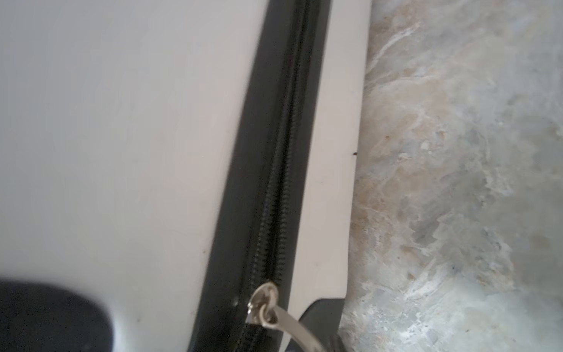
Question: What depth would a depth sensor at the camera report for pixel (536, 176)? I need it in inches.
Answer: 5.6 inches.

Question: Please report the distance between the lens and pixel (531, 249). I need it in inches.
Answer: 5.3 inches.

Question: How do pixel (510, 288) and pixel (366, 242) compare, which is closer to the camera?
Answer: Pixel (510, 288).

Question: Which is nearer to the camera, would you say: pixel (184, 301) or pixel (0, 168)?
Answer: Pixel (0, 168).

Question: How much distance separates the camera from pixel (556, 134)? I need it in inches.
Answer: 5.6 inches.

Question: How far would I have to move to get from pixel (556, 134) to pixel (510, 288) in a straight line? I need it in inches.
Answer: 3.5 inches.

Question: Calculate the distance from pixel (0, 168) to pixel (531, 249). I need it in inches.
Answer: 8.5 inches.

